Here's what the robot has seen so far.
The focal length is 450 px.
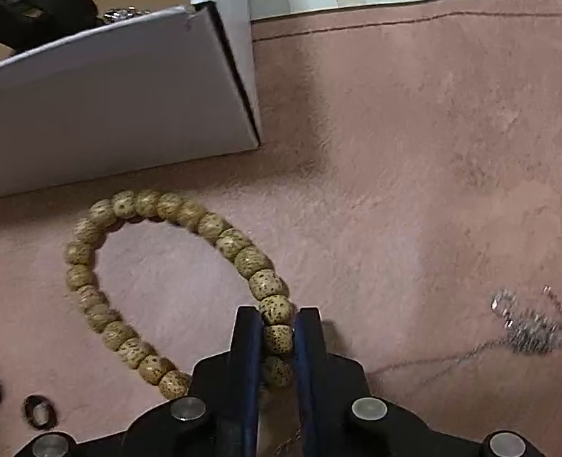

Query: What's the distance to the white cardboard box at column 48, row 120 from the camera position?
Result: 11.7cm
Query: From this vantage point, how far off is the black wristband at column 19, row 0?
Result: 13.9cm
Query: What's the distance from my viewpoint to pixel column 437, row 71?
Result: 15.4cm
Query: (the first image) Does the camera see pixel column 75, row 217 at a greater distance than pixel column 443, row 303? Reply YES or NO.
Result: YES
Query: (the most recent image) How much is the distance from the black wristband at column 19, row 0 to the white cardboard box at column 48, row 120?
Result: 7.2cm
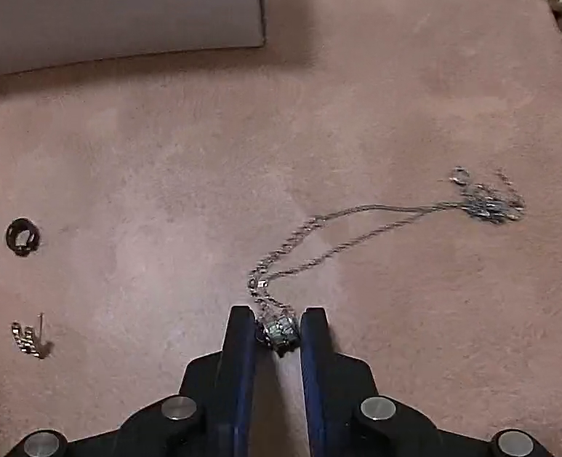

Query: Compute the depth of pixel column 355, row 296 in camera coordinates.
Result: 13.6cm
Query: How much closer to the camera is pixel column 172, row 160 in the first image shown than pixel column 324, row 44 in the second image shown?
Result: 2.7cm
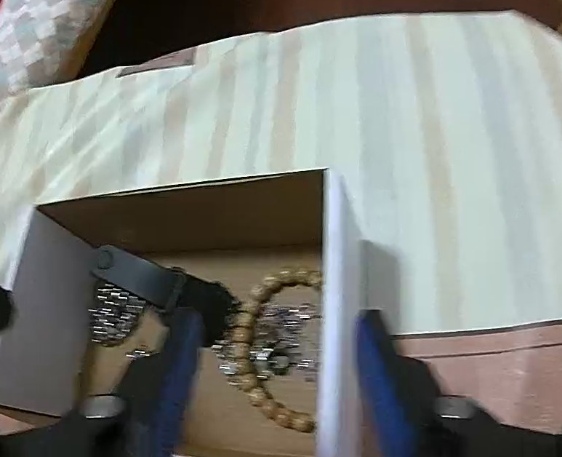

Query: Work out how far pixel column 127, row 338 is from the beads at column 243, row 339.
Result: 7.9cm
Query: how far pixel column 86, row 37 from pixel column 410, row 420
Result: 68.1cm
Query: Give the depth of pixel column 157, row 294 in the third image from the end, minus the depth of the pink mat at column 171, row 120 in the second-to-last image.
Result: -2.2cm
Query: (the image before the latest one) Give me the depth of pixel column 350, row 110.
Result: 16.4cm
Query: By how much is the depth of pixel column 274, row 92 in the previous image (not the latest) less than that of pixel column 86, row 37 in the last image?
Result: 41.5cm
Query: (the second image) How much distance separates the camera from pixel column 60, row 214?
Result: 15.0cm
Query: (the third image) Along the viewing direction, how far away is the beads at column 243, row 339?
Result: 22.9cm
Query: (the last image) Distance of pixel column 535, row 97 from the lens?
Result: 23.3cm
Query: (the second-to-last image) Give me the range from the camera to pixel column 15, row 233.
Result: 14.6cm
